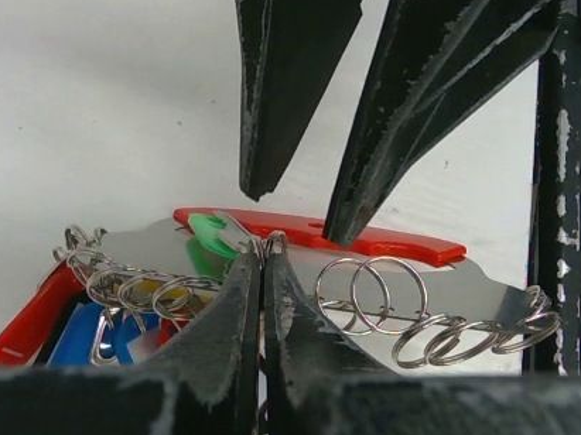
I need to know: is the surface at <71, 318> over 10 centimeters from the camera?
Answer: yes
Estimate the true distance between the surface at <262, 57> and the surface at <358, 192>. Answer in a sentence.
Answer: The Euclidean distance from the surface at <262, 57> to the surface at <358, 192> measures 3.8 centimeters.
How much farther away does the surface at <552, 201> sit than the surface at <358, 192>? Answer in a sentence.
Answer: Taking the surface at <358, 192> as the reference, the surface at <552, 201> is farther away by 14.3 centimeters.
